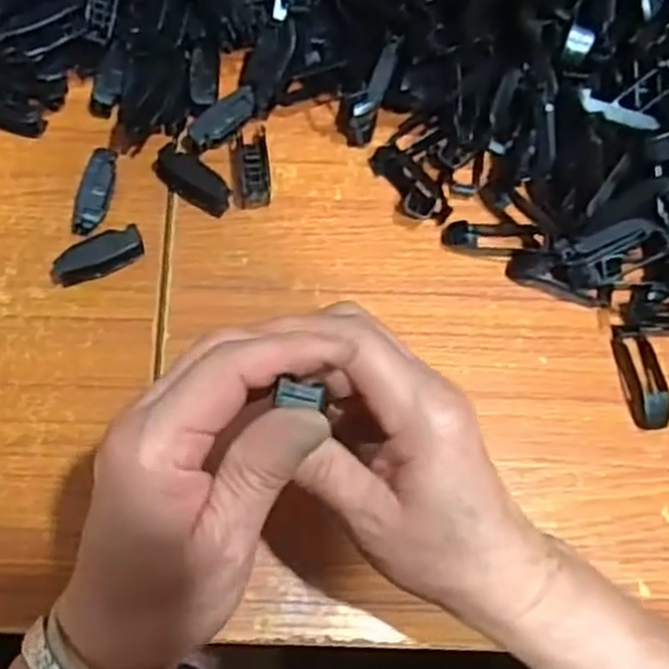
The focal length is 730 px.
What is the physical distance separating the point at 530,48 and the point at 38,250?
29.2 cm

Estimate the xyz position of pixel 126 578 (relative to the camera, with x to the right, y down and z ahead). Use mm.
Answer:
(-68, 80, 232)

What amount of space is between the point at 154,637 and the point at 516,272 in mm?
283

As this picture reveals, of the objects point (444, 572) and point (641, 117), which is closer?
point (444, 572)

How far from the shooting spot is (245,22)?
400mm

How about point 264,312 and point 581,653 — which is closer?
point 581,653

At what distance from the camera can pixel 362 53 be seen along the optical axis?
44.2cm

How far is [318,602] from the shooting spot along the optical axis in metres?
0.352

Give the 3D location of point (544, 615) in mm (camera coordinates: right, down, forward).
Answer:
(75, 102, 277)

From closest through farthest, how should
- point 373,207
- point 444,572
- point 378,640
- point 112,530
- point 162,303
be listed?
point 112,530 → point 444,572 → point 378,640 → point 162,303 → point 373,207

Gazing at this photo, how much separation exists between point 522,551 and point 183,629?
0.127m

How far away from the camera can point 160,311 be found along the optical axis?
389 millimetres

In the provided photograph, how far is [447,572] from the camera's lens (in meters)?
0.273

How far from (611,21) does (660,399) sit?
202 mm

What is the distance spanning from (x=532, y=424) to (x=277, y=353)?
0.199 m

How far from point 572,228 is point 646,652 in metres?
0.228

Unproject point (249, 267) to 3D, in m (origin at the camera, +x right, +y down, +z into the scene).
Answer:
(-0.048, -0.037, 0.406)

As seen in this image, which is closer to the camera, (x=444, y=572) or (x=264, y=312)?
(x=444, y=572)

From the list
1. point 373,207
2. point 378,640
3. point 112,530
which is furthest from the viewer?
point 373,207

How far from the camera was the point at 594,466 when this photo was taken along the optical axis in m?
0.394

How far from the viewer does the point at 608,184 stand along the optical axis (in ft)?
1.385

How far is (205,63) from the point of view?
430mm

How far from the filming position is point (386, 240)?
1.388 feet
